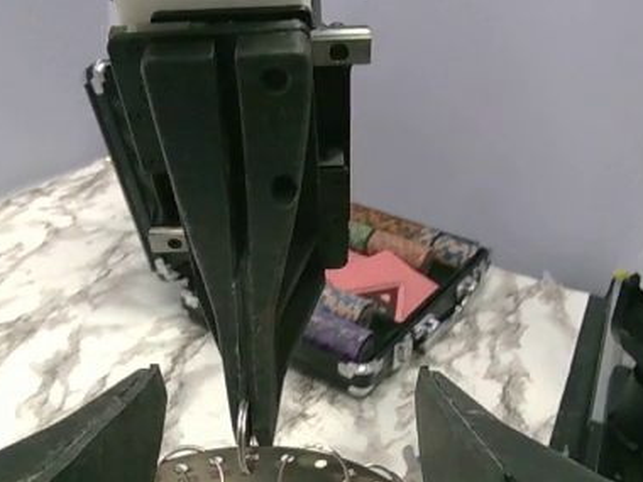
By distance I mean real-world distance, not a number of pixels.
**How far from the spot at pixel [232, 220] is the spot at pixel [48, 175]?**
82.0 centimeters.

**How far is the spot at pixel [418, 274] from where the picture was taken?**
69.9 centimeters.

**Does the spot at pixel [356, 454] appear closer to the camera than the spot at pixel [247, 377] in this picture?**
No.

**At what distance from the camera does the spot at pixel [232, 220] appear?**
20.0 centimeters.

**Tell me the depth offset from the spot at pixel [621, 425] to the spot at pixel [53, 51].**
37.1 centimeters.

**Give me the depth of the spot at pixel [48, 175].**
93.3 centimeters.

